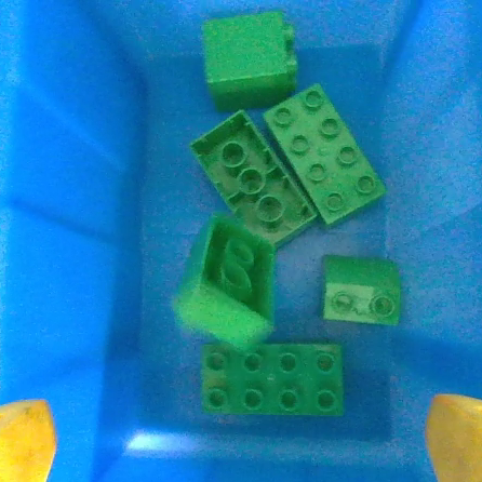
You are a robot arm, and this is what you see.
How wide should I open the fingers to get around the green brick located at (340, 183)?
31 millimetres.
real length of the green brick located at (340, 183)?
62 millimetres.
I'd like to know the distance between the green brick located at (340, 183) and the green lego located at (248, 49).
76 millimetres.
